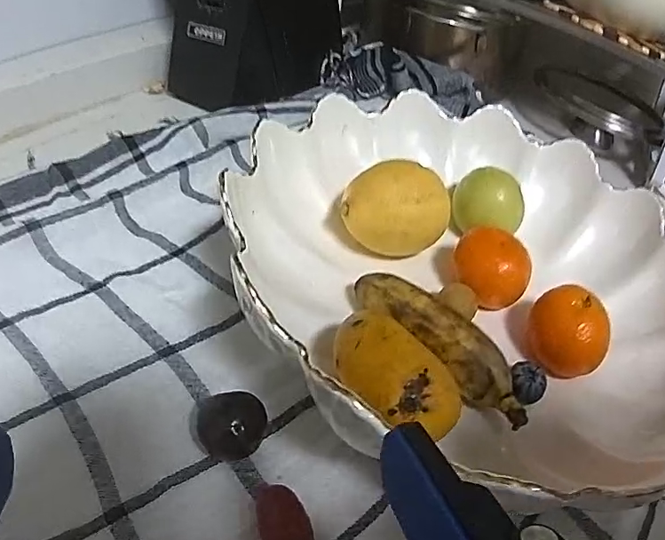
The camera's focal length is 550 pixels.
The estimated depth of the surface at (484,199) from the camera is 325 mm.
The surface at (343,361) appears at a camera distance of 206 mm.
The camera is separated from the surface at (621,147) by 570 mm.
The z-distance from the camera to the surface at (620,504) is 162 mm.
